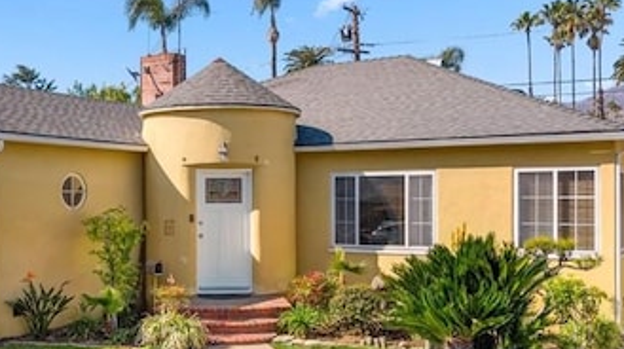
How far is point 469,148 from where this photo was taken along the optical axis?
45.5ft

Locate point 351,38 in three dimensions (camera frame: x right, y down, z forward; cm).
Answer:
(168, -595, 3393)

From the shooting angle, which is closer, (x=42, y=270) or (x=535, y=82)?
(x=42, y=270)

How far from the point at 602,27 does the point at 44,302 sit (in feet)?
176

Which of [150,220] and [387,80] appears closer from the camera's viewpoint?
[150,220]

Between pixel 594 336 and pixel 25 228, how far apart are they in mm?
8957

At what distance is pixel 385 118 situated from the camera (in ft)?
49.7

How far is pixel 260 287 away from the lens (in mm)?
14306

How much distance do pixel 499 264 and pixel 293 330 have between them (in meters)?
4.27

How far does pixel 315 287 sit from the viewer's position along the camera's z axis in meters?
13.3

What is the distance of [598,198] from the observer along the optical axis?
13.1 m

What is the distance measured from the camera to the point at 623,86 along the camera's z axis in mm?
63625

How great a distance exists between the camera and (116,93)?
136 feet

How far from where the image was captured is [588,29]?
58088 mm

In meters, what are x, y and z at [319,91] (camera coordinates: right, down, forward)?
(0.14, -1.87, 17.44)

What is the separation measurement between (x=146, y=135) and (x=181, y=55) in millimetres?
4345

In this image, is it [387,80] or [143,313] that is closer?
[143,313]

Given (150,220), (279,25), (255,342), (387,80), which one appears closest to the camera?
(255,342)

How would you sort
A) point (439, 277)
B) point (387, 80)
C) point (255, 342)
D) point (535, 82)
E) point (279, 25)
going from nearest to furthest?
point (439, 277) < point (255, 342) < point (387, 80) < point (279, 25) < point (535, 82)

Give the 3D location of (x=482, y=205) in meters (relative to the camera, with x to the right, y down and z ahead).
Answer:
(2.98, 0.56, 13.75)

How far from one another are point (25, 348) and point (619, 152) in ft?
33.1

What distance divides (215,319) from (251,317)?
0.64m

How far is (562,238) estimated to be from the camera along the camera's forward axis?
1331cm
